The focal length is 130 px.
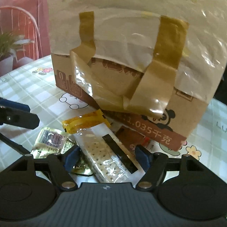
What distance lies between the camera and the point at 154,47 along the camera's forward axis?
11.3 cm

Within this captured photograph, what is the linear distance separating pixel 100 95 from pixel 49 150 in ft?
0.317

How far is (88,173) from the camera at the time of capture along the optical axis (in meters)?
0.135

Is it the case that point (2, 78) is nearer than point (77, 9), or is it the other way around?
point (77, 9)

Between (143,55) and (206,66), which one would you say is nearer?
(206,66)

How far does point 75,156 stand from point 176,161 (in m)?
0.089

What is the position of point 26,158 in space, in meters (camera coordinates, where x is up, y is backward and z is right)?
(-0.031, -0.071, -0.060)

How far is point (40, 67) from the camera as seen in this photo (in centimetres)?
38.8

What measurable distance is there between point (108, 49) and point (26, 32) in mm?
511

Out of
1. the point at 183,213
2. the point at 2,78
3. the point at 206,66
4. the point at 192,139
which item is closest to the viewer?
the point at 183,213

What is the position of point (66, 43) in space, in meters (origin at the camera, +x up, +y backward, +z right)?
(0.116, -0.180, -0.076)

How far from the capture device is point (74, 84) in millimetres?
229

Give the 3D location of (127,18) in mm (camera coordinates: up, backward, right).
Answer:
(99, -110, 16)

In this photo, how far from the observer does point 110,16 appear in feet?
0.386

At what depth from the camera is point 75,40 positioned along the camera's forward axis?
166 mm

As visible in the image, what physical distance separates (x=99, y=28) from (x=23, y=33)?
19.57 inches

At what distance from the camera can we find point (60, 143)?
16.0 cm

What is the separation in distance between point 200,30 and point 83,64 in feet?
0.394

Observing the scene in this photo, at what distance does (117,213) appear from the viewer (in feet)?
0.124

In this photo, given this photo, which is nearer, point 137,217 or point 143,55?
point 137,217

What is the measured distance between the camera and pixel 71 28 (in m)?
0.157

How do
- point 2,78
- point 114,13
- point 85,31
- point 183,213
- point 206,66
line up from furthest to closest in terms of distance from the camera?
point 2,78
point 85,31
point 114,13
point 206,66
point 183,213

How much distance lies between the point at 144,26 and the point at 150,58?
3.5 centimetres
